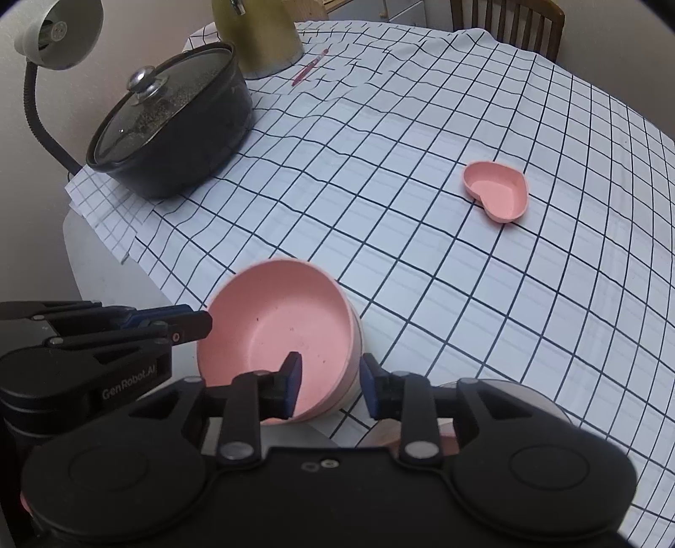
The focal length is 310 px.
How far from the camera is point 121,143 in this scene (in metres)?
0.313

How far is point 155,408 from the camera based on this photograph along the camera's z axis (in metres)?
0.071

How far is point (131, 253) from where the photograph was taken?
0.394 metres

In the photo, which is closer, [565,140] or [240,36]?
[565,140]

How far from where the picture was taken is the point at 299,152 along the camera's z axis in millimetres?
375

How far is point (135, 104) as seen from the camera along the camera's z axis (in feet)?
1.084

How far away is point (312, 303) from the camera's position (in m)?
0.216

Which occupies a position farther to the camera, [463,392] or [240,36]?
[240,36]

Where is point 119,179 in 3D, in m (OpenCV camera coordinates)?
(-0.291, -0.147, 0.343)

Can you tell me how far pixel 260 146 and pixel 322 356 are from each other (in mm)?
331

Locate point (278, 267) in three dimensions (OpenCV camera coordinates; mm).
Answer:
(-34, -13, 204)

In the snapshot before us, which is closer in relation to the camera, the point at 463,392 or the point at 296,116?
the point at 463,392

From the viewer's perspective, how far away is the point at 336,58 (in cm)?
46.5

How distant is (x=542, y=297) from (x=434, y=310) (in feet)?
0.354

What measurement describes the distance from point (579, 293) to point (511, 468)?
27.9 centimetres

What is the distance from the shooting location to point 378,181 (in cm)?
33.4

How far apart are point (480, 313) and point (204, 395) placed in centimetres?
24.1

